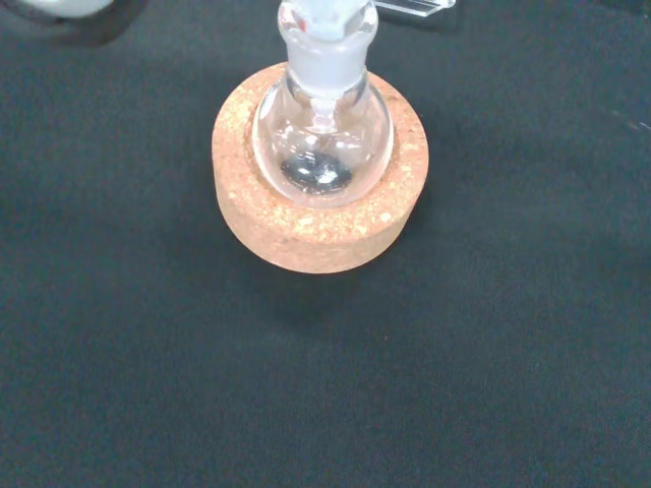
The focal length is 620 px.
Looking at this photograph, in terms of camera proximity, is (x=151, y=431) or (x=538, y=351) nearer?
(x=151, y=431)

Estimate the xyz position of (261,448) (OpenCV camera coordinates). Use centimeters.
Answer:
(-2.2, 6.7, 20.6)

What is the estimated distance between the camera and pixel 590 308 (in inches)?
9.51

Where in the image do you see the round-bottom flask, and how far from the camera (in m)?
(322,137), 0.207 m

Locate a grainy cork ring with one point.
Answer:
[320, 223]

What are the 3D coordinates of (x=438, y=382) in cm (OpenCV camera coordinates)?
(3.9, 4.9, 22.2)

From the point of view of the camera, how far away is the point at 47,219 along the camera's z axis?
231mm

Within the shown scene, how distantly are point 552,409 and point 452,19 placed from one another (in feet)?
0.60

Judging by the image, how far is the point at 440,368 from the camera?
0.22 metres

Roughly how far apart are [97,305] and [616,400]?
18.9 cm

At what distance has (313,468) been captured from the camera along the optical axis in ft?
0.67

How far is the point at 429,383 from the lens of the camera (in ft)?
0.73

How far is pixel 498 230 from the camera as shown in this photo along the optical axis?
25.1 centimetres

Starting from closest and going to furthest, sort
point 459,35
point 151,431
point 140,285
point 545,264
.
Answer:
point 151,431 < point 140,285 < point 545,264 < point 459,35

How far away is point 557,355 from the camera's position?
23.2 centimetres

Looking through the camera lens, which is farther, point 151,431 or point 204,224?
point 204,224

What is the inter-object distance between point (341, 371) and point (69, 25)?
0.617ft

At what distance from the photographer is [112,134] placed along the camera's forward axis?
0.25 meters

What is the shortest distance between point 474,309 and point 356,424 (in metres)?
0.06
